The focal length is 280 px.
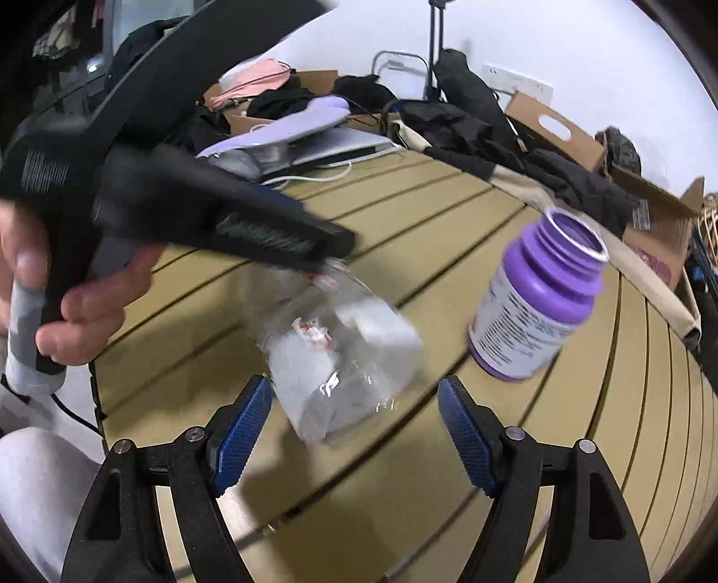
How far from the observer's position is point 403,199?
0.299 metres

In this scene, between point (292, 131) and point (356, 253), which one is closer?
point (356, 253)

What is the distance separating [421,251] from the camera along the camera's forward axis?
0.234 metres

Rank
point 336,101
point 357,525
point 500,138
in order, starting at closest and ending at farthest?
point 357,525 → point 336,101 → point 500,138

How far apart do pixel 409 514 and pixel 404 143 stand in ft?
2.018

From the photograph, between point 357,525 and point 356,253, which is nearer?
point 357,525

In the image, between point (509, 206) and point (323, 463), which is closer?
point (323, 463)

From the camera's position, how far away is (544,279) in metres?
0.105

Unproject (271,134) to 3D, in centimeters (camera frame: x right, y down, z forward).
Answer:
(-9.9, -20.2, 27.5)

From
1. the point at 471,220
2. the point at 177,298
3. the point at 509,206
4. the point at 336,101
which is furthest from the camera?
the point at 336,101

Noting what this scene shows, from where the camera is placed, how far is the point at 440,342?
0.173 metres

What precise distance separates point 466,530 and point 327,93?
1.503 metres

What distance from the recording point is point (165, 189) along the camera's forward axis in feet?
0.160

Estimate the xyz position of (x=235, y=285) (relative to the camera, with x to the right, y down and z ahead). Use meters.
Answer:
(-0.093, -0.014, 0.201)

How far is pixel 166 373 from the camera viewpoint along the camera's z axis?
148mm

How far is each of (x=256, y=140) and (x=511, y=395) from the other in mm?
344

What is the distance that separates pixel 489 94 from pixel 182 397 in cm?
85.1

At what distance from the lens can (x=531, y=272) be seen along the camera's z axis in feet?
0.362

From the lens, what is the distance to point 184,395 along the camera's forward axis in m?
0.140

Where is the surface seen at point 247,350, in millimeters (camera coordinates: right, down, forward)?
(-68, 29, 165)

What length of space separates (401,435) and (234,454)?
0.090 m

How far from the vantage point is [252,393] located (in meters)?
0.095

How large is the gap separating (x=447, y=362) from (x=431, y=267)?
0.088 meters
